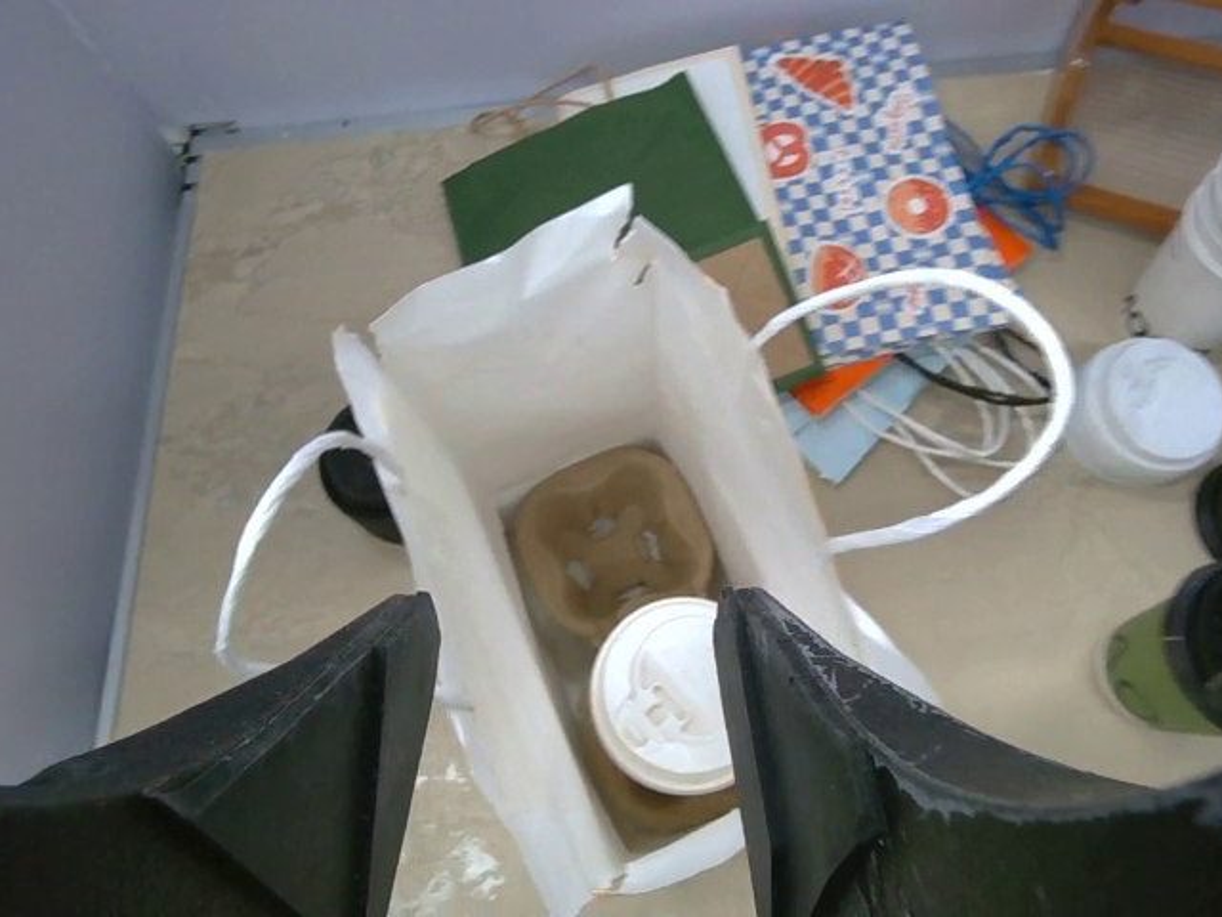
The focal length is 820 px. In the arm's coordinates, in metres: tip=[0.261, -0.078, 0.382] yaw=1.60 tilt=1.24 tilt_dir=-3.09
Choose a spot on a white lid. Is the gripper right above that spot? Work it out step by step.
White lid: pixel (653, 682)
Going straight down, the gripper lands at: (637, 732)
Error right in the picture ≈ 0.007 m
Error up in the picture ≈ 0.022 m
Picture right, in the arm's axes = (cos(yaw), sin(yaw)) = (cos(1.60), sin(1.60)) = (-0.029, 1.000)
Picture up, in the arm's axes = (-sin(yaw), cos(yaw)) = (-1.000, -0.029)
Move = error right * picture right + error up * picture up = 0.007 * (-0.029, 1.000) + 0.022 * (-1.000, -0.029) = (-0.022, 0.006) m
Target = tip + move = (0.261, -0.078) + (-0.022, 0.006) = (0.239, -0.072) m
Length of the move = sqrt((-0.022)^2 + 0.006^2) = 0.023 m
Lined up (within 0.02 m)? 0.023 >= 0.02, so no
